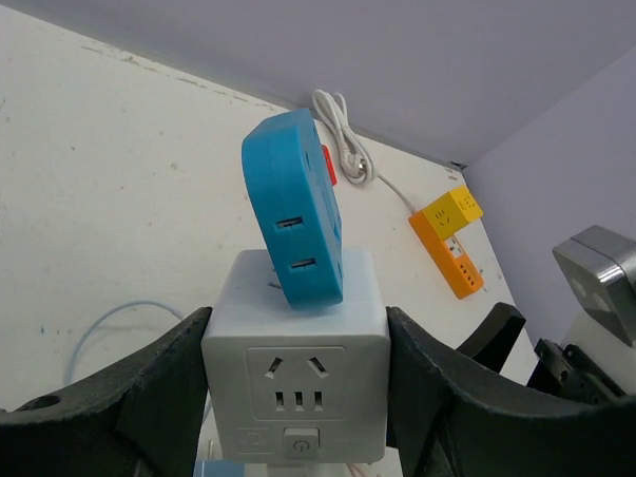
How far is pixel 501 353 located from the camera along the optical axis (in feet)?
0.738

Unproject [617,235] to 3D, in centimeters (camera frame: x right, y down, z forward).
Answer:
(12.9, -0.1, 17.3)

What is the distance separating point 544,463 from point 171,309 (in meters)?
0.372

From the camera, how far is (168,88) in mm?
512

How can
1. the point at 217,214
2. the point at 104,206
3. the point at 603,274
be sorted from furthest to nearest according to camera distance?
the point at 217,214
the point at 104,206
the point at 603,274

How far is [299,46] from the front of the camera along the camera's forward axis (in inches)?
23.27

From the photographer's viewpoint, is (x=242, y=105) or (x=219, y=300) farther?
(x=242, y=105)

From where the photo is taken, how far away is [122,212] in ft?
1.311

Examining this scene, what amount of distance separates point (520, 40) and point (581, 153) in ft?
0.847

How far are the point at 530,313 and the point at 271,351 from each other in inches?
32.00

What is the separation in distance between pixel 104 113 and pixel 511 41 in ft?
1.987

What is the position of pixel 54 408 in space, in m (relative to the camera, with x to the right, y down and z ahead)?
(-0.046, 0.029, 0.070)

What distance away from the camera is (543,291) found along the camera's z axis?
2.577 ft

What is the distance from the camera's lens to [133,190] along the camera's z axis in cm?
41.7

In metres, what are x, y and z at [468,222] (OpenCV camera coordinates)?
(0.228, -0.025, 0.618)

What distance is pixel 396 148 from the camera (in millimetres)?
805

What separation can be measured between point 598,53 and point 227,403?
868mm

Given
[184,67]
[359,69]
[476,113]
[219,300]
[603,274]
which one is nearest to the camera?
[219,300]

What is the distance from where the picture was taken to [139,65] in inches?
19.80

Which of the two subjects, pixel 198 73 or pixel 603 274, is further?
pixel 198 73

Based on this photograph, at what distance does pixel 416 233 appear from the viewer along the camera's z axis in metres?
0.678

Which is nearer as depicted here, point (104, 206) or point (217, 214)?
point (104, 206)

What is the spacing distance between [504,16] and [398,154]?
26.9 centimetres
